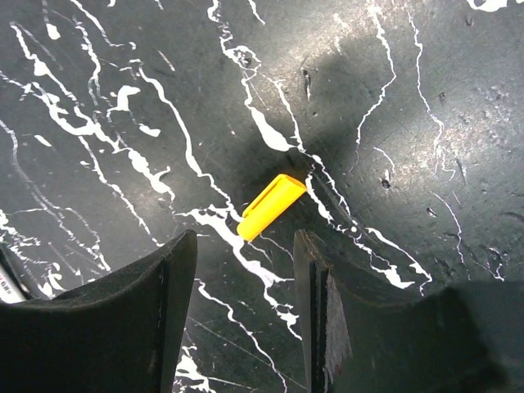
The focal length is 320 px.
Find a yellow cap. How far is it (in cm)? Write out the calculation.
Position in the image: (273, 206)
Edges: (237, 233), (296, 179)
Size in the image = √((296 - 237)² + (233 - 179)²) = 80 px
Real size ≈ 4.2 cm
Depth = focal length · real size / size in the image = 320 · 4.2 / 80 = 16.8 cm
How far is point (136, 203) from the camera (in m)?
0.185
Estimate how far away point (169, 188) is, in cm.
17.8
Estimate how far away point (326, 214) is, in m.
0.165
